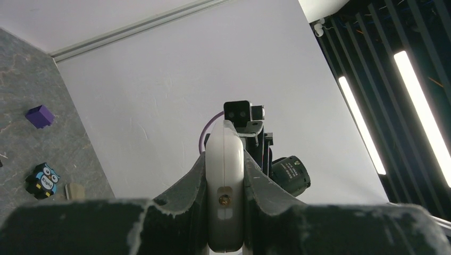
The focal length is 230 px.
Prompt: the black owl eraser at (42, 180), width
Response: 5.7 cm.

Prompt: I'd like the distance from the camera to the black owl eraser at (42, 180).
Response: 45.0 cm.

